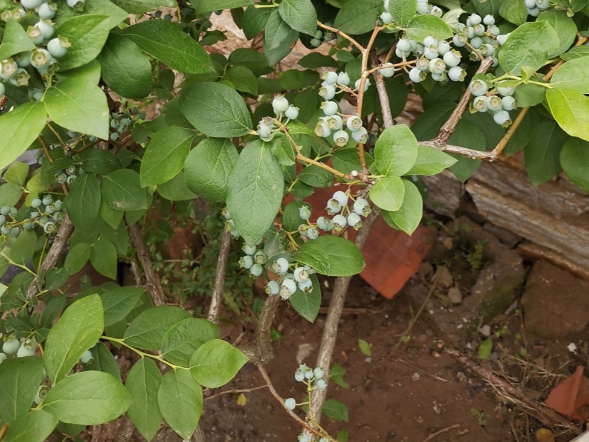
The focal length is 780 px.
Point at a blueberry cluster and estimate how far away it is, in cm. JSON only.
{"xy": [15, 227], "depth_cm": 66.5}
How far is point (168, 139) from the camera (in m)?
0.557
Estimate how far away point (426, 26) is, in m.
0.519
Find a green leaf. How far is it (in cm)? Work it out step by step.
Position in the image: (255, 191)
Edge pixels: (249, 243), (259, 140)
Size in pixels = √((259 - 249)² + (243 - 140)²) = 103 px
Physical size ≈ 6.5 cm
Distance = focal length × physical size / size in pixels = 780 × 6.5 / 103 = 49.2 cm
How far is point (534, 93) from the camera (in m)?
0.522
